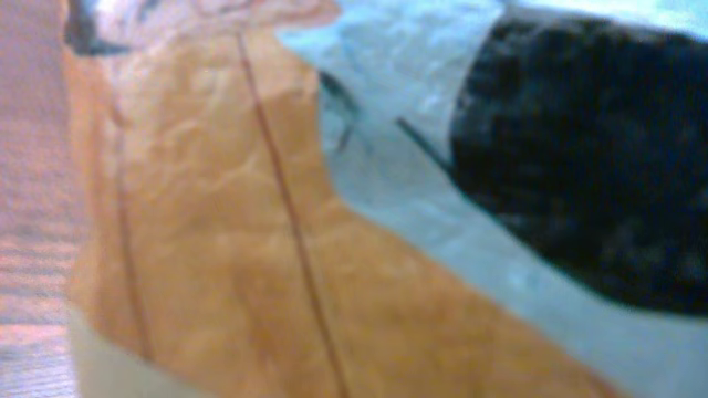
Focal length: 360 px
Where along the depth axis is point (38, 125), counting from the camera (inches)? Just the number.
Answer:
8.6
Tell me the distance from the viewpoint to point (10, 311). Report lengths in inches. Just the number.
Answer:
7.9
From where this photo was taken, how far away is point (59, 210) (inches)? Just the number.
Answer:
8.5
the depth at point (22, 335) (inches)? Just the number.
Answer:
7.9
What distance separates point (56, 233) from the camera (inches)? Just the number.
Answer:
8.4
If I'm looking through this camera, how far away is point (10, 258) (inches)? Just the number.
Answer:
8.0
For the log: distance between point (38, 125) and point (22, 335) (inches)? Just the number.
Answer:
4.9
